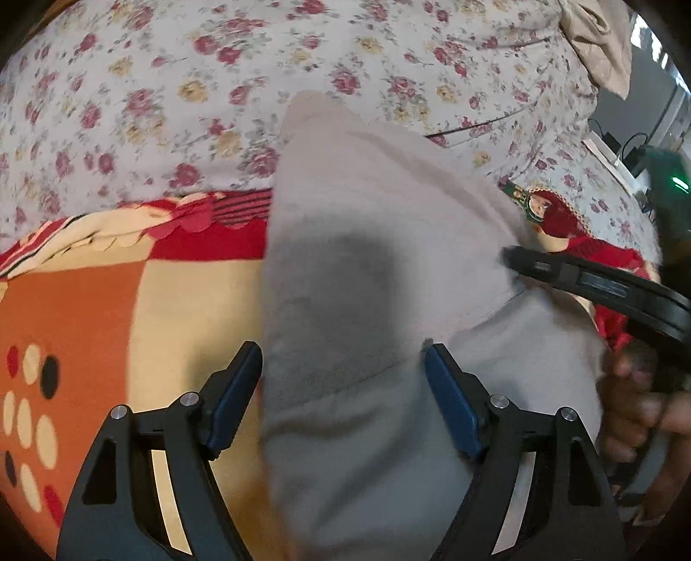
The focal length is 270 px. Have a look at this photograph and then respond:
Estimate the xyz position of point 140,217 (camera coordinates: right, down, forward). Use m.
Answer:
(-0.194, -0.063, 0.196)

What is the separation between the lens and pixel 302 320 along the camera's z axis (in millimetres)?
115

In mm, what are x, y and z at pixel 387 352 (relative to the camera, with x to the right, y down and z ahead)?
(20, 31, 116)

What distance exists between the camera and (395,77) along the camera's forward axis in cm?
21.1

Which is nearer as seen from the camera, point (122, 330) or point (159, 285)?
point (122, 330)

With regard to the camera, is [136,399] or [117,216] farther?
[117,216]

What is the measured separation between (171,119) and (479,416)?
28.7 cm

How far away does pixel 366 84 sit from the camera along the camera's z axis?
0.680ft

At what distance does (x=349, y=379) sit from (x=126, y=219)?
25.0cm

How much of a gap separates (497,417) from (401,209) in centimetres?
11.7

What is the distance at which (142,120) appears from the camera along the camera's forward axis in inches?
6.18

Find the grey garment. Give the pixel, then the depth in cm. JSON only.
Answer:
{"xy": [367, 241], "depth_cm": 13.4}

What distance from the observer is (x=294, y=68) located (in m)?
0.183

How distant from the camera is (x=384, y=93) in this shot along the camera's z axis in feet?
0.707

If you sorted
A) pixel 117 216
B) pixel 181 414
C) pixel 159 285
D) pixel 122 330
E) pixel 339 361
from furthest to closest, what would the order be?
pixel 117 216 > pixel 159 285 > pixel 122 330 > pixel 339 361 > pixel 181 414

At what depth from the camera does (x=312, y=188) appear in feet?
0.476

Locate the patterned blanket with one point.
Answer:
[108,302]

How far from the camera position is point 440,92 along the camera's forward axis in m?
0.228

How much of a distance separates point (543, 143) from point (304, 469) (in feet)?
1.651
